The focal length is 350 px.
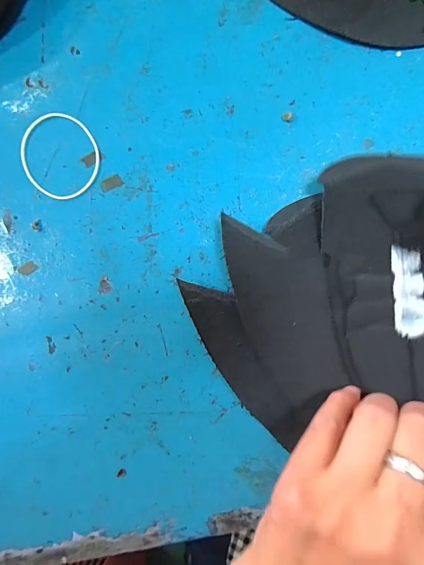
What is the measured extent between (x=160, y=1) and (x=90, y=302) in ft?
0.65

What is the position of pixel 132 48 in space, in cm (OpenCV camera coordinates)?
(-5.2, -15.2, 22.6)

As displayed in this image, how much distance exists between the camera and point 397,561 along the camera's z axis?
0.405 feet

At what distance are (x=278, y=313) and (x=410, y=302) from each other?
0.07m

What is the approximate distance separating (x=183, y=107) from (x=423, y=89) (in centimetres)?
14.3

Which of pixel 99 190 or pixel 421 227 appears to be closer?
pixel 421 227

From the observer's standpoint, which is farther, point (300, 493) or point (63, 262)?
point (63, 262)

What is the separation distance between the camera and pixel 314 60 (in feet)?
0.69

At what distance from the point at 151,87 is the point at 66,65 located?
0.202 ft

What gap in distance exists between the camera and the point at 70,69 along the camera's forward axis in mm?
231

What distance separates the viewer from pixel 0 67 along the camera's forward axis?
0.24 m

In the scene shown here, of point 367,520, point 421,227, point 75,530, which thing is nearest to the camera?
point 367,520

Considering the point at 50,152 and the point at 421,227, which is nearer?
the point at 421,227

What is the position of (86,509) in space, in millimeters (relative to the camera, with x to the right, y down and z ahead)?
(-79, 143, 220)

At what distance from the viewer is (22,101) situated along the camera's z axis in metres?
0.23

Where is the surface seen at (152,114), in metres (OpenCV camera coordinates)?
(-0.038, -0.107, 0.222)

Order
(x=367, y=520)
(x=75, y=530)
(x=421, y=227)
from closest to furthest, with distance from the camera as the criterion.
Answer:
(x=367, y=520) → (x=421, y=227) → (x=75, y=530)

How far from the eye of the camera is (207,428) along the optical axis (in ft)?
0.70

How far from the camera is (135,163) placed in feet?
0.73

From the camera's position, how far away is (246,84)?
21.5 centimetres

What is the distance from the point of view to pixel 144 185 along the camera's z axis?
0.727 ft

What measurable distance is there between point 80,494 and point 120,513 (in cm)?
2.8

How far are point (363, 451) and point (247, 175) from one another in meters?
0.16
